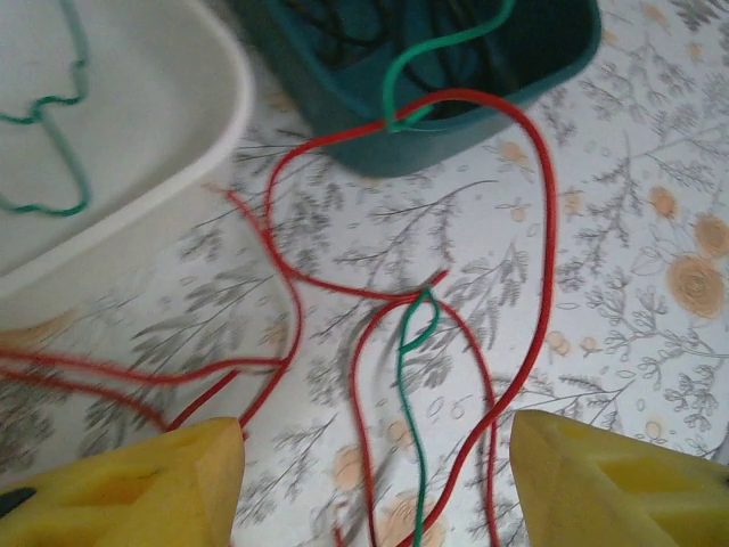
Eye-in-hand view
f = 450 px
fingertip-to-teal tub at <342, 125> distance	144 millimeters.
